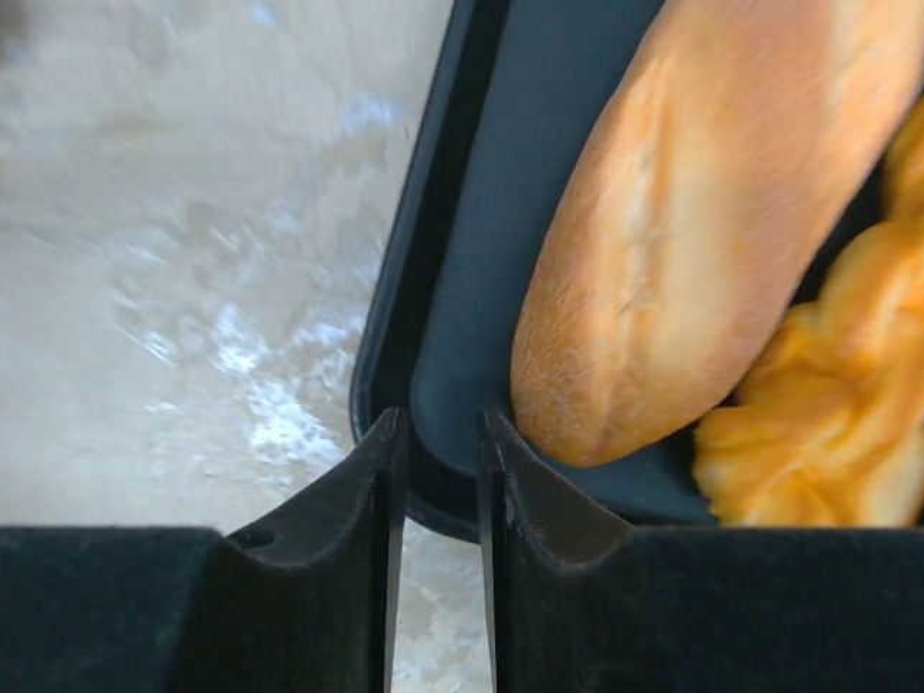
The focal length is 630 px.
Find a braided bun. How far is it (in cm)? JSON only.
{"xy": [894, 347], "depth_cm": 16.3}
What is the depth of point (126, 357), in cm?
19.1
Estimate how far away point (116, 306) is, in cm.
19.2
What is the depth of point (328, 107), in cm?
19.6
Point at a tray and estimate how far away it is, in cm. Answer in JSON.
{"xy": [400, 340], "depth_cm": 19.5}
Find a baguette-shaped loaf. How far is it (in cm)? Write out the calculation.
Position in the image: (692, 233)
Endpoints: (590, 133), (809, 265)
Size in pixels = √((809 - 590)² + (265 - 133)²) = 256 px
Physical size ≈ 6.4 cm
Distance = focal length · physical size / size in pixels = 630 · 6.4 / 256 = 15.8 cm
